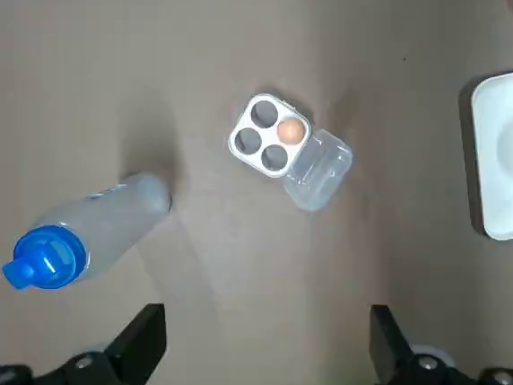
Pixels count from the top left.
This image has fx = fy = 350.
Counting items across the picture from one side, which side, right or left, should you count from for the blue-capped bottle @ (78, 239) to be counted before the brown egg @ (291, 128)?
=> left
Going from the top of the image toward the bottom, which do you get to later: the brown egg @ (291, 128) or the blue-capped bottle @ (78, 239)?
=> the blue-capped bottle
To bring the blue-capped bottle @ (78, 239) horizontally closer to the brown egg @ (291, 128), is moving it leftward in the image the wrong way?
=> yes
Answer false or true: the brown egg @ (291, 128) would be the shorter one if set beside the small egg carton @ (254, 142).
=> true
